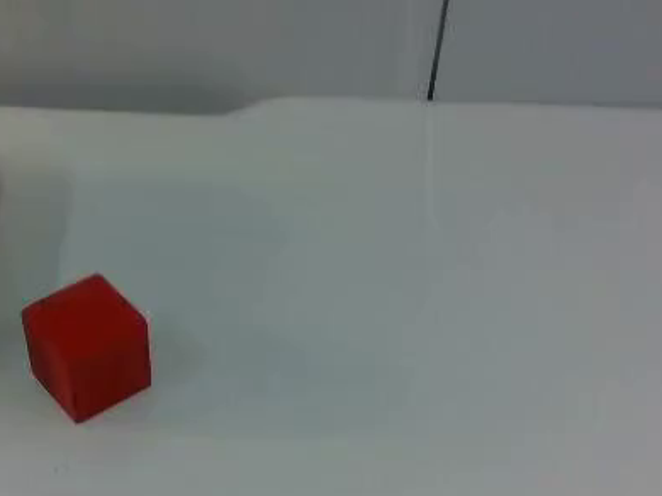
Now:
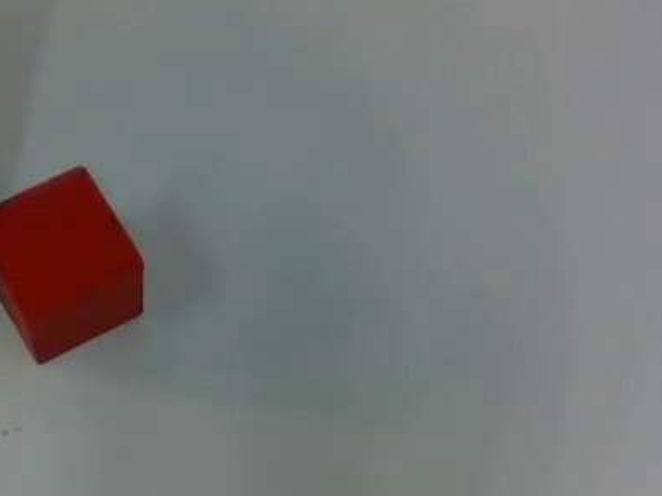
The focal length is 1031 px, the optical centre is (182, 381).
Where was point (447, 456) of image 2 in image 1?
[396, 452]
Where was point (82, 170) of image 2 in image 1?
[98, 276]
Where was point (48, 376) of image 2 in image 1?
[84, 433]
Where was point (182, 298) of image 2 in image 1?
[180, 374]
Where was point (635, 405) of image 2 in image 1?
[533, 408]
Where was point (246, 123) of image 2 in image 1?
[216, 269]
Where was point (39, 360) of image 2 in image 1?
[77, 420]
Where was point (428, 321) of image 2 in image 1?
[368, 372]
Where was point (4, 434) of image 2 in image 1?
[53, 468]
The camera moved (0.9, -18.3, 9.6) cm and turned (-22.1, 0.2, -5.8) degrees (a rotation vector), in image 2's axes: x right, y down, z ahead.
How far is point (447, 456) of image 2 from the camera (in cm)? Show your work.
Match in image 1: (396, 452)
Lens distortion: small
With the camera's turn undone = (396, 452) rotated by (22.1, -0.2, 5.8) degrees = (414, 67)
Shift in y = 67 - 456 = -389 px
Pixels from centre = 67 - 381 = -314 px
Depth = (focal length * move down - pixels from centre * move ahead) / shift = (1031 * (-18.3) - (-314) * 9.6) / (-389) = (-18867.3 - (-3014.4)) / (-389) = -15852.9 / (-389) = 40.8 cm
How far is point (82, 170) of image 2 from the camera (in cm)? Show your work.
Match in image 1: (98, 276)
Lens distortion: small
With the camera's turn undone = (98, 276) rotated by (22.1, -0.2, 5.8) degrees = (118, -174)
Shift in y = -174 - 170 = -344 px
Pixels from centre = -174 - 381 = -555 px
Depth = (focal length * move down - pixels from centre * move ahead) / shift = (1031 * (-18.3) - (-555) * 9.6) / (-344) = (-18867.3 - (-5328)) / (-344) = -13539.3 / (-344) = 39.4 cm
